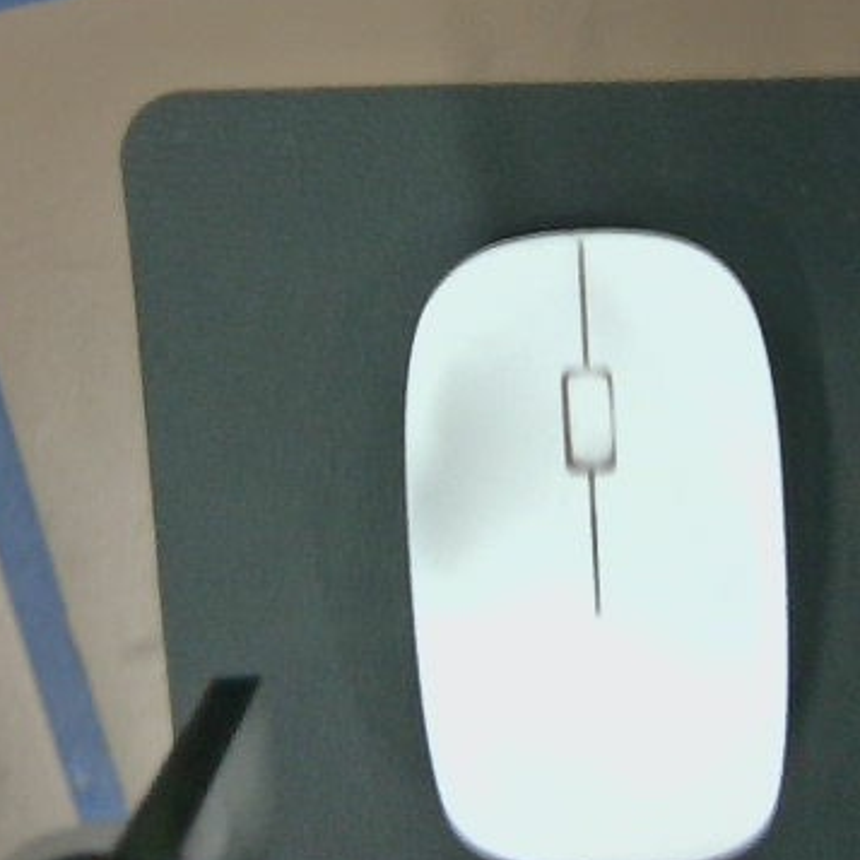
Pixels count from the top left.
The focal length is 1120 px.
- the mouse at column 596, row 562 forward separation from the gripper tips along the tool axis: 0.018 metres.
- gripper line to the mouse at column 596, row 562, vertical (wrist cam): Up by 0.014 metres.
